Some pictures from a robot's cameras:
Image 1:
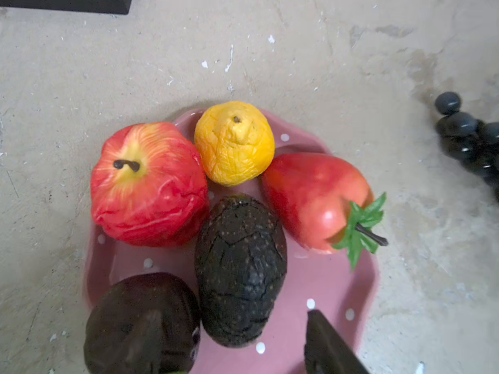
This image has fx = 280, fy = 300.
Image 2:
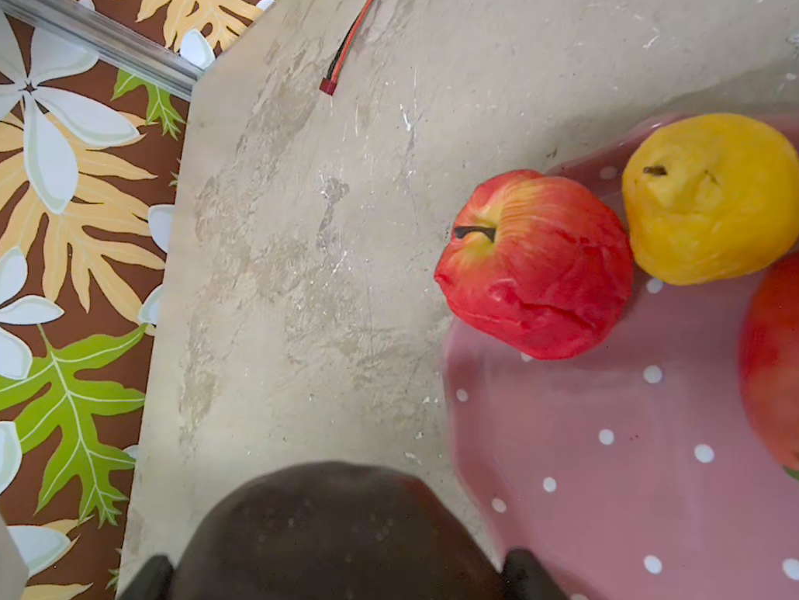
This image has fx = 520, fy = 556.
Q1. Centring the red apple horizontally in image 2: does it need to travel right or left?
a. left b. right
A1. a

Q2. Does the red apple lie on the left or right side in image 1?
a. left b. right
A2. a

